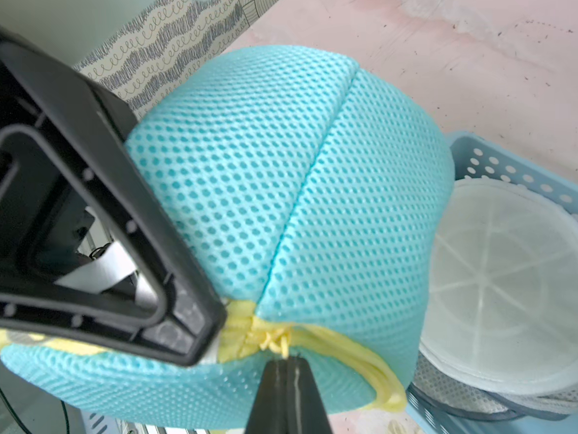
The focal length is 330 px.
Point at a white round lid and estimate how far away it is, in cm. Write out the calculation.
Pixel: (522, 318)
Edges: (512, 393), (536, 194)
Size in the image = √((536 - 512)² + (393 - 194)²) = 200 px
Real size ≈ 15.3 cm
Distance from the camera = focal length × real size / size in the image = 330 × 15.3 / 200 = 25.2 cm
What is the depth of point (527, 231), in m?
0.292
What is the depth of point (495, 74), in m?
0.417
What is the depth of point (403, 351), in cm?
11.6
